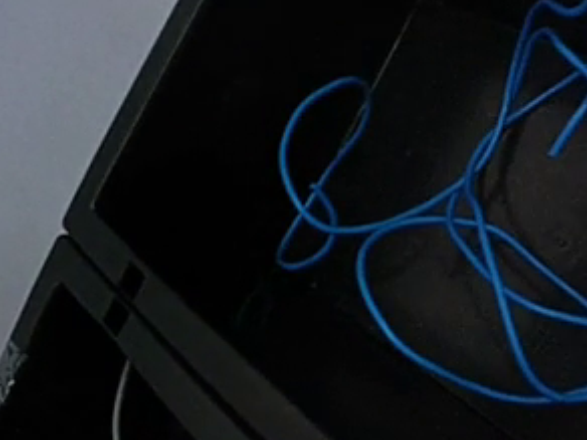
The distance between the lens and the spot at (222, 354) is 13 centimetres.
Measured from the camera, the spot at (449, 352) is 18 centimetres away.
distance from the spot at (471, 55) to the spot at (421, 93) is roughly 2 centimetres
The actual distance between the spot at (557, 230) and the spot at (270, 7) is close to 9 centimetres.
